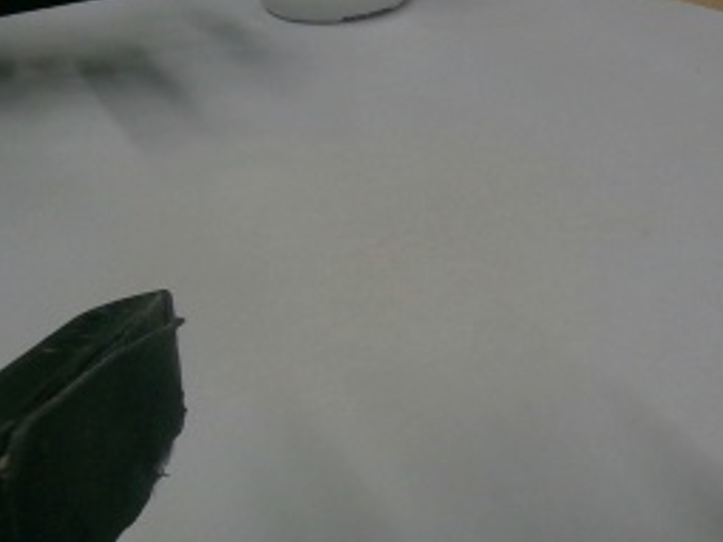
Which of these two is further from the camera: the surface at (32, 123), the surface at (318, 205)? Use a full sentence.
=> Seen from the camera, of the surface at (32, 123) and the surface at (318, 205) the further one is the surface at (32, 123).
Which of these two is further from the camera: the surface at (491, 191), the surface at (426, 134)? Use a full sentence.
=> Seen from the camera, of the surface at (491, 191) and the surface at (426, 134) the further one is the surface at (426, 134).
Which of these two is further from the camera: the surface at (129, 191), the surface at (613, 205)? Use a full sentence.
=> Seen from the camera, of the surface at (129, 191) and the surface at (613, 205) the further one is the surface at (129, 191).
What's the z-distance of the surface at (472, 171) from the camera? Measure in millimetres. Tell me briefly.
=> The depth at the surface at (472, 171) is 279 mm.
